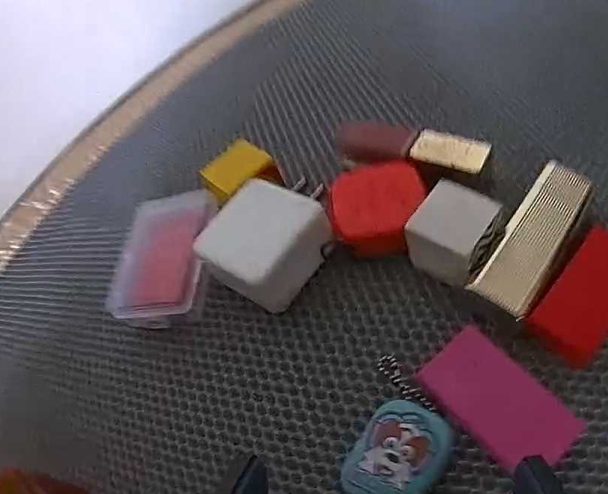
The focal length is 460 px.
Input: is the point at (498, 362) nearer to camera compared to the point at (57, 379)
Output: Yes.
Input: What is the direct line distance between the point at (544, 483) and the point at (57, 379) in centimeters? Tell me briefly.
Output: I get 25.2 cm.
Input: Range to the point at (544, 483) in centimeters? Tell me briefly.
Output: Looks like 7.9 cm.
Input: How far is the point at (384, 365) from me, looking through this camera in centimeters? Tell me briefly.
Output: The camera is 18.1 cm from the point at (384, 365).
Input: Find the distance between the point at (422, 55) and the camera. Report lengths in centimeters. Tell me briefly.
Output: 30.4 cm from the camera.
Input: Guess how far the point at (588, 432) is from the lens. Report lengths in centimeters. Tell me briefly.
Output: 13.9 cm or so.
Input: Find the depth of the point at (160, 122). Report lengths in centimeters. Tell me briefly.
Output: Depth: 34.5 cm.
